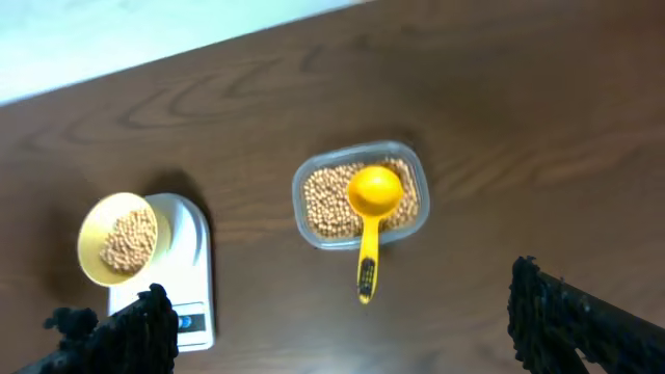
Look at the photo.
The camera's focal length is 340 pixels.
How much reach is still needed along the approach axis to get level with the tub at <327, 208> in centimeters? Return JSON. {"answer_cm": 30.6}
